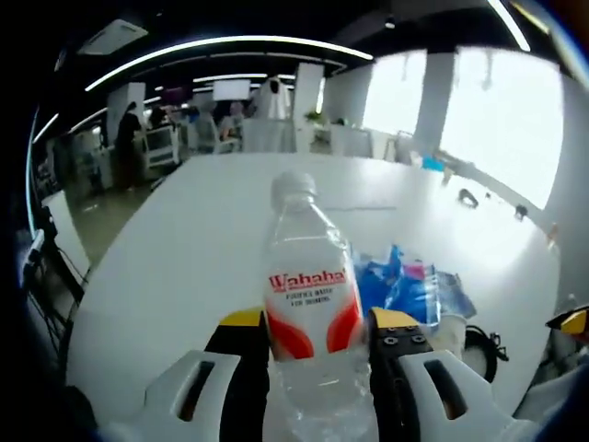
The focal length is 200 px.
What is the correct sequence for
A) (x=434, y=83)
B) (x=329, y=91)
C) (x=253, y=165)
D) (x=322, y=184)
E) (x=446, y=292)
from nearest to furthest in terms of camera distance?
(x=446, y=292), (x=322, y=184), (x=253, y=165), (x=434, y=83), (x=329, y=91)

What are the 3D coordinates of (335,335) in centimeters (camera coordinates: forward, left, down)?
(8.0, -1.0, 5.1)

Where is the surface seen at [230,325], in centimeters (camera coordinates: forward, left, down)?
(8.1, 4.1, 4.9)

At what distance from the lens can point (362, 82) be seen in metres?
3.707

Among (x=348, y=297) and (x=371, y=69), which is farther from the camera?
(x=371, y=69)

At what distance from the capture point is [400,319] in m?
0.085

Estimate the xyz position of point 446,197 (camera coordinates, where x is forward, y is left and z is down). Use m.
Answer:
(0.728, -0.604, -0.129)

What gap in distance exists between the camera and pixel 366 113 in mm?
3825

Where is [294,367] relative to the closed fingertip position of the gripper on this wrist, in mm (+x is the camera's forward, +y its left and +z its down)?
(-47, 7, 19)

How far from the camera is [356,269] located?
272 mm

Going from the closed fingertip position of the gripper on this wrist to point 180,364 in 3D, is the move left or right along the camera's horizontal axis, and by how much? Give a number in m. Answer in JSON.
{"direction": "left", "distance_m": 0.048}

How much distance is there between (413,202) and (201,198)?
0.653 metres

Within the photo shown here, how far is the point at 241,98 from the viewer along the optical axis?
2.502m

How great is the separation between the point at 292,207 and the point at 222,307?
184 mm

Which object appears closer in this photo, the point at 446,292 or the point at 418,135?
the point at 446,292

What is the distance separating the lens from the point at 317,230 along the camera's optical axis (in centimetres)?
10.6

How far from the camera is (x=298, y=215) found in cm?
11.3

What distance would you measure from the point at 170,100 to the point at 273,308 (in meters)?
3.656

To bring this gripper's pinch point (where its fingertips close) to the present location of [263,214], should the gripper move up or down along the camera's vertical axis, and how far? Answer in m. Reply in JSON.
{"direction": "up", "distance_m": 0.077}

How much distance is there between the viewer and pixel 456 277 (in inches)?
10.76

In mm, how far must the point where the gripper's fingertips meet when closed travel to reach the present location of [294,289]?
43

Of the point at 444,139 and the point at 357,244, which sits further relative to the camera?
the point at 444,139

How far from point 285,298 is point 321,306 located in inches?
0.67

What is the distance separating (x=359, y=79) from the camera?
3.774m

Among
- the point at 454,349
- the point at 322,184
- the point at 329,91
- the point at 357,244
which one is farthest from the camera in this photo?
the point at 329,91

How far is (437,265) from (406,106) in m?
3.549

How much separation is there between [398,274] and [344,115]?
5329 millimetres
